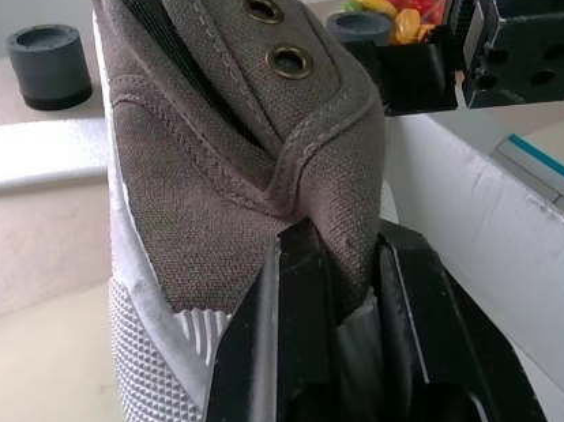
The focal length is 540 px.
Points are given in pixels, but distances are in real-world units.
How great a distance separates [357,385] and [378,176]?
0.036 metres

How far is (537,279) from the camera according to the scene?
248 millimetres

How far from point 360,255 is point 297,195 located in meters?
0.019

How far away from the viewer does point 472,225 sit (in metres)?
0.275

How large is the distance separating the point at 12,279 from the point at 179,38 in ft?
0.903

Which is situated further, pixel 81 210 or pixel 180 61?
pixel 81 210

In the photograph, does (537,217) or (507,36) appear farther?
(537,217)

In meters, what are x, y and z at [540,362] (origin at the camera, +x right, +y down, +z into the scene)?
(0.127, 0.075, 0.260)

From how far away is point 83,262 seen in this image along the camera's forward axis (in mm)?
345

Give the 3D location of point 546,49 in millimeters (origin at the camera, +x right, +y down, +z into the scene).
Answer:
(60, -37, 120)

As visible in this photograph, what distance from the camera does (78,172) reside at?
41.4 cm

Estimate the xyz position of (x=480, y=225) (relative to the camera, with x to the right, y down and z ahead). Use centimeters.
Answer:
(10.1, 0.7, 27.0)

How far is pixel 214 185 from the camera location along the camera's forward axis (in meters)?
0.108

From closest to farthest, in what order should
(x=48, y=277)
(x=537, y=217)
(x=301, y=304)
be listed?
(x=301, y=304), (x=537, y=217), (x=48, y=277)

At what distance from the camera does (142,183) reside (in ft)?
0.359

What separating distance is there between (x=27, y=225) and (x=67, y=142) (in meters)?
0.098

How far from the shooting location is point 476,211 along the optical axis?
27.1 centimetres

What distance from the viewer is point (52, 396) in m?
0.270

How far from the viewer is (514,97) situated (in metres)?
0.134

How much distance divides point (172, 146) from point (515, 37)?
0.078 m

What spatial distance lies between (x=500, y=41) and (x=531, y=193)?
0.141 metres

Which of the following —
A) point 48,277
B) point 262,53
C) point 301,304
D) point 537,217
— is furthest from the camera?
point 48,277
